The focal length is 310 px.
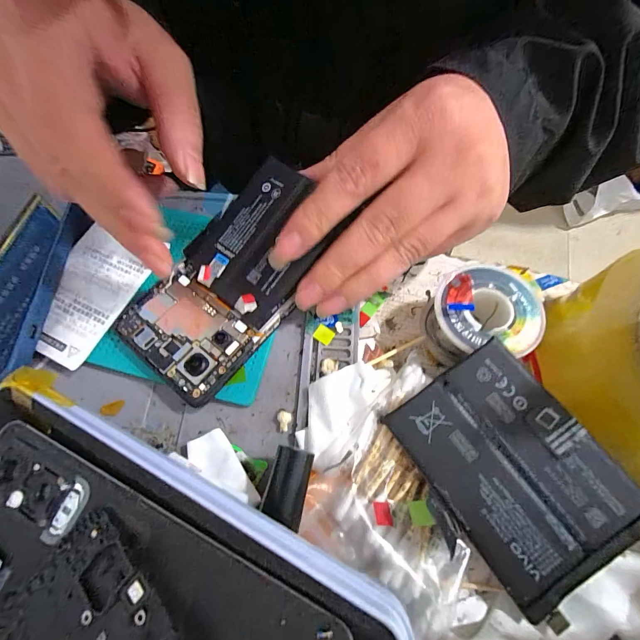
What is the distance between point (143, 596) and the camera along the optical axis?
102 mm

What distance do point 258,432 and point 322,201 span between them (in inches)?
4.72

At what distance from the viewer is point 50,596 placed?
106 mm

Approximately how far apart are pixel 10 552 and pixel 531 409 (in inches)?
8.30

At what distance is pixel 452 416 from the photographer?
0.137 meters

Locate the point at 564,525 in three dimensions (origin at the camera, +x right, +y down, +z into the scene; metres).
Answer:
(0.093, 0.079, 0.120)

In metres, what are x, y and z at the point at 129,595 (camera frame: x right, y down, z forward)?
(-0.062, 0.090, 0.102)

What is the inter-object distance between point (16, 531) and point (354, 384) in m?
0.147

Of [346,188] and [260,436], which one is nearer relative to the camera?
[346,188]

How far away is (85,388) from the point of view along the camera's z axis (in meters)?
0.171

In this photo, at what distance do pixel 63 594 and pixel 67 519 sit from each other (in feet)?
0.076

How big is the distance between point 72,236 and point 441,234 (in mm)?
224

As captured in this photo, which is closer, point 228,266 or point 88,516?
point 88,516

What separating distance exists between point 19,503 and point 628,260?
0.288 m

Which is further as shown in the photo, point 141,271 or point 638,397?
point 141,271

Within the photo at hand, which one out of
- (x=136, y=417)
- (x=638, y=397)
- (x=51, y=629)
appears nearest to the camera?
(x=51, y=629)

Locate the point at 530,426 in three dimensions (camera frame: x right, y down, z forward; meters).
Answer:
(0.088, 0.044, 0.131)

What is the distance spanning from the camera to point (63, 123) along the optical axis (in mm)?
113

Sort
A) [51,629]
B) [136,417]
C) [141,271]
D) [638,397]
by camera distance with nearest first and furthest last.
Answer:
[51,629] < [638,397] < [136,417] < [141,271]

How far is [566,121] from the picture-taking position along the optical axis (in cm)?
16.0

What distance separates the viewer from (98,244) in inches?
7.98

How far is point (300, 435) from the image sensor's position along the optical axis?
0.514ft

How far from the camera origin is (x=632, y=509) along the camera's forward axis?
0.118 metres
